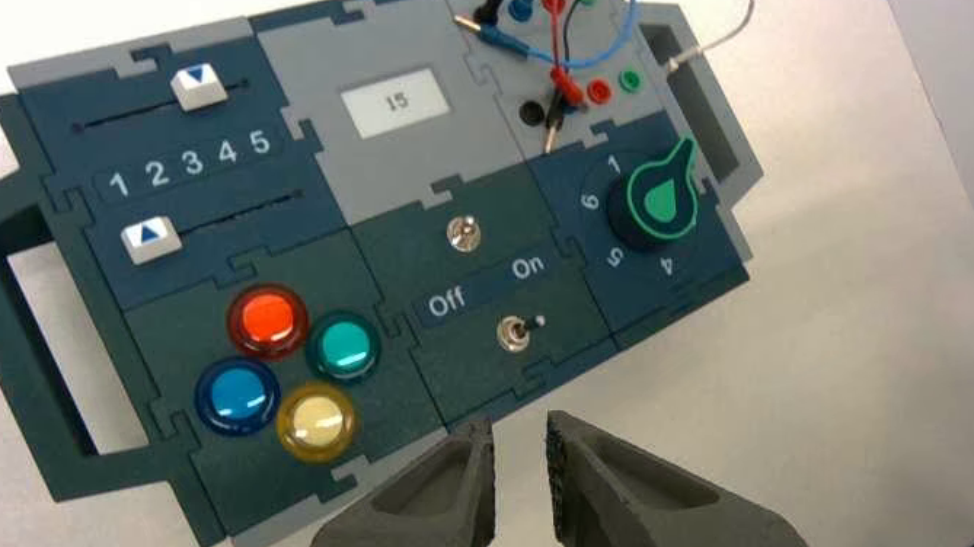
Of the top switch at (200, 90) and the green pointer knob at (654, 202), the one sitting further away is the green pointer knob.
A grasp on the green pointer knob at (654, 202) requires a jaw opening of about 4.9 centimeters.
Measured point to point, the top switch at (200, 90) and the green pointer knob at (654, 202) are 21.8 centimeters apart.
